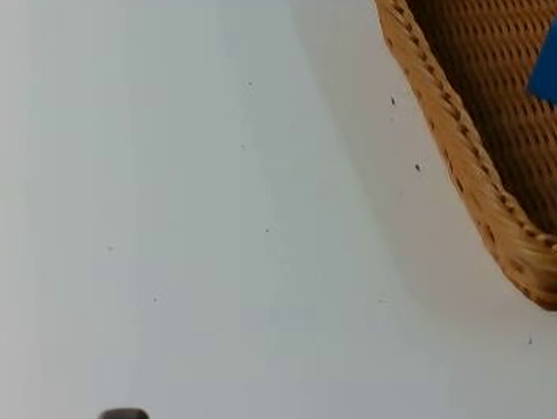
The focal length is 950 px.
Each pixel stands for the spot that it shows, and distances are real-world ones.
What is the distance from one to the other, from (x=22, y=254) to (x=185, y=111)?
13.9 centimetres

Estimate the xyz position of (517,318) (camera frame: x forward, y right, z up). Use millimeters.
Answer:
(490, 118, -54)

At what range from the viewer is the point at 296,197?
20.92 inches

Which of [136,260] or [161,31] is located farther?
[161,31]

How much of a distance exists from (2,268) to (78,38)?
0.620 feet

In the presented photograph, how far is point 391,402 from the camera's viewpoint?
452 mm

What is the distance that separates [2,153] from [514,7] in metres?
0.342

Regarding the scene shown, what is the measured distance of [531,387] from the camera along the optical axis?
0.465m

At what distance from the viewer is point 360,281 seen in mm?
496

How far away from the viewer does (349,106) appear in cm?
58.2

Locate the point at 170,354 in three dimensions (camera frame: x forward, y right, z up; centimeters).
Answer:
(45.8, -5.2, -7.0)

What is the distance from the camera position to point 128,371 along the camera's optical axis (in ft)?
1.477

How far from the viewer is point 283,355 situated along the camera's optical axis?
46.3 centimetres

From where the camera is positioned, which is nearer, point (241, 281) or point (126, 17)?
point (241, 281)

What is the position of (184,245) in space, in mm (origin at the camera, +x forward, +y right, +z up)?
(502, -50, -19)

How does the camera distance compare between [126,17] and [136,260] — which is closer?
[136,260]

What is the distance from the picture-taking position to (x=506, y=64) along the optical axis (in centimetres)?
60.0

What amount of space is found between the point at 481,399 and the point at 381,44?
257mm

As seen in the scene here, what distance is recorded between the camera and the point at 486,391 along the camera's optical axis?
46.1 centimetres

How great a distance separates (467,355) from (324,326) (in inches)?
2.73

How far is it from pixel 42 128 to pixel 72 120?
0.72 inches
